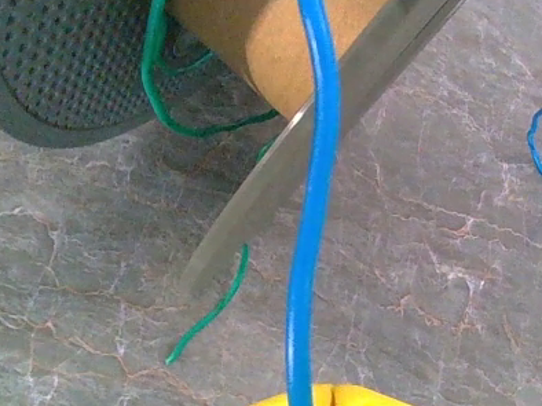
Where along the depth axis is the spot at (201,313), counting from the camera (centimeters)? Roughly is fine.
I'd say 21 cm.
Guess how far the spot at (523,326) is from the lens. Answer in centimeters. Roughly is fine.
Looks like 25 cm.
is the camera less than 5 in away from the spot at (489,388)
No
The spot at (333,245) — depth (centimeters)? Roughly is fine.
It's roughly 24 cm from the lens.
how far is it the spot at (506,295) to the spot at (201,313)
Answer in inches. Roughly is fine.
6 in or so.
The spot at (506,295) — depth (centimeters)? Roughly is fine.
It's 25 cm away.
